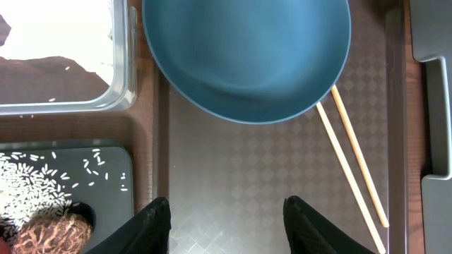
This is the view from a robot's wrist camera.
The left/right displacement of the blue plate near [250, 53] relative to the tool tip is 0.026 m right.
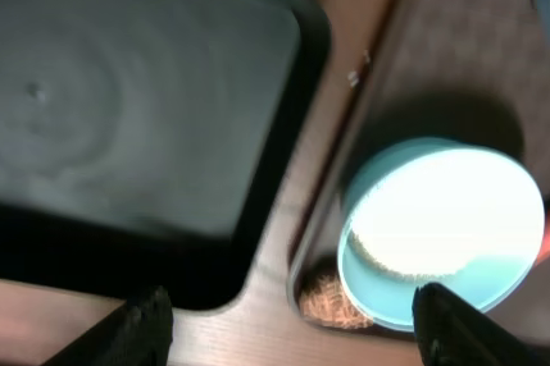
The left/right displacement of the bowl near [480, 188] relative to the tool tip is 0.116 m right.
